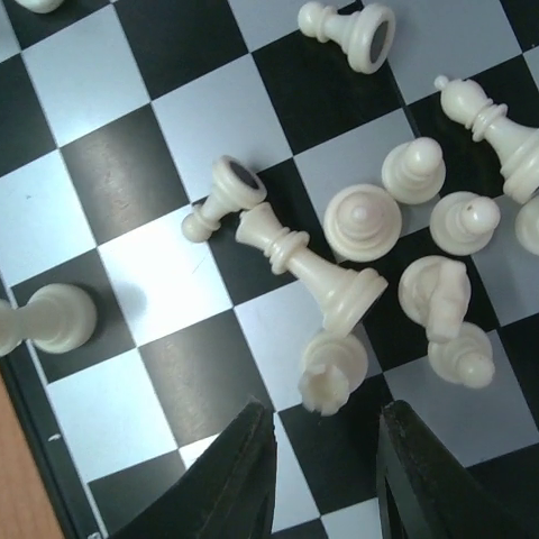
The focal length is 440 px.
Does the black-and-grey checkered board near (101, 107) appear on the right-hand side relative to the gripper?
No
How far does the TCP still need to travel forward to reach the level of the toppled pawn near (466, 218), in meters? Reply in plain English.
0.017 meters more.
Aligning with the cream-white pawn near (363, 33). Lateral correction? Vertical correction, in meters? Reply in plain English.
0.008 meters to the right and 0.077 meters up to line up with the cream-white pawn near (363, 33).
Does the hand's line of travel pass the toppled pawn near (466, 218) at a distance of 0.02 meters or less?
No
Where is the black-and-grey checkered board near (101, 107) vertically relative to where my hand is pointing, in the wrist camera image, in meters? Reply in plain English.
Target offset 0.059 meters up.
Question for the scene: gripper goes 0.026 meters ahead in its facing direction — is the black-and-grey checkered board near (101, 107) still beyond it?
Yes
